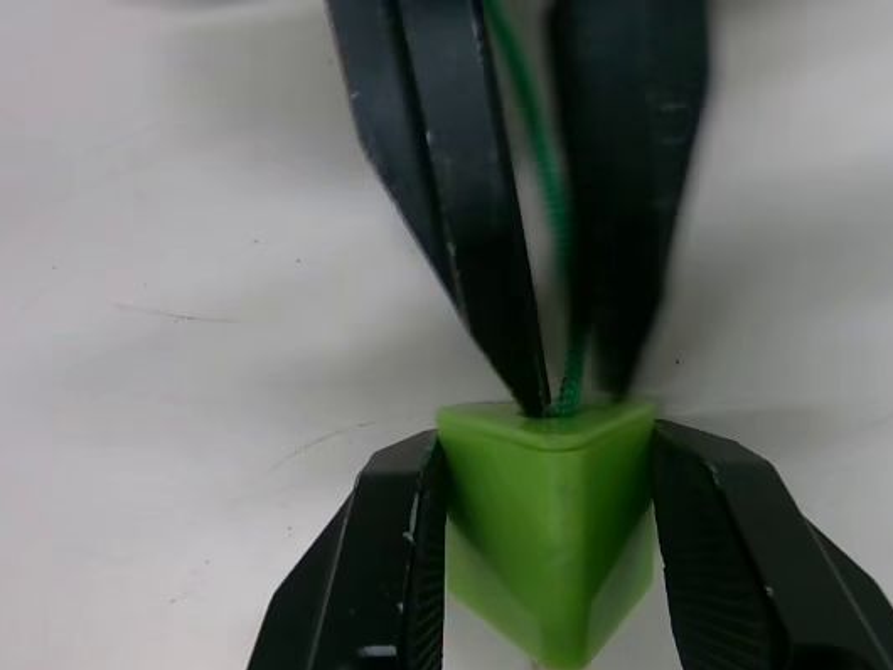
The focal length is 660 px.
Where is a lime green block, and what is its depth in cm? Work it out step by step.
Location: (548, 531)
Edges: (546, 419), (549, 666)
Apparent size = √((549 - 546)² + (666 - 419)²) = 247 px
Physical size ≈ 3.2 cm
Distance from the camera = focal length × physical size / apparent size = 660 × 3.2 / 247 = 8.6 cm
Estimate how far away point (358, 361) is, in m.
0.103
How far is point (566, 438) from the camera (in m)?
0.078
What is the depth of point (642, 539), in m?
0.094
